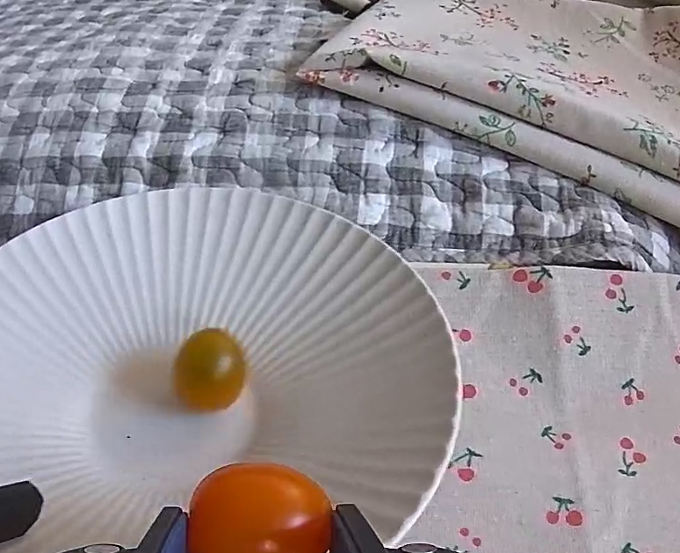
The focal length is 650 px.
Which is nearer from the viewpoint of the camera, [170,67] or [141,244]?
[141,244]

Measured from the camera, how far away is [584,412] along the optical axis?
258 millimetres

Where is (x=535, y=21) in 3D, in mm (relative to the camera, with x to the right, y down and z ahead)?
(148, -191, 449)

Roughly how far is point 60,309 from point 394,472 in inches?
6.44

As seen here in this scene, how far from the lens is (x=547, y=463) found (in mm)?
239

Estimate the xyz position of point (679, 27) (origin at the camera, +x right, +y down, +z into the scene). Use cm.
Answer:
(24.9, -18.6, 40.9)

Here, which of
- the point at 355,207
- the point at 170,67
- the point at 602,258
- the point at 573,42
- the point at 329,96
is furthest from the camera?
the point at 573,42

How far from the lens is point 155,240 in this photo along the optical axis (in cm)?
29.6

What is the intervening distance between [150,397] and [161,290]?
52 mm

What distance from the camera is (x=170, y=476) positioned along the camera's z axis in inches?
9.02

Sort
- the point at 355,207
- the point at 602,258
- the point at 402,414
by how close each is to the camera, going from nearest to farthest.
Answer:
the point at 402,414
the point at 602,258
the point at 355,207

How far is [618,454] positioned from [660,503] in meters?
0.027

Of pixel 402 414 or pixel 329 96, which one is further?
pixel 329 96

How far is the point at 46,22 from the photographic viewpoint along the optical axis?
1.665ft

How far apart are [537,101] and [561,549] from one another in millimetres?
223

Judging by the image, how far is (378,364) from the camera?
0.801 ft

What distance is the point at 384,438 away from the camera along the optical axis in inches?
8.56

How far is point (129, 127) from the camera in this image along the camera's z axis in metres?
0.348

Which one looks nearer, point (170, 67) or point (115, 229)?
point (115, 229)

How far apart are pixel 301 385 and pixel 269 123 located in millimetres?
158

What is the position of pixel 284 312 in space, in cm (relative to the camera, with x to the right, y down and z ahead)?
(-2.4, 1.5, 27.6)

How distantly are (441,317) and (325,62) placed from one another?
0.174m

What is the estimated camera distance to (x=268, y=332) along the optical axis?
0.273 metres
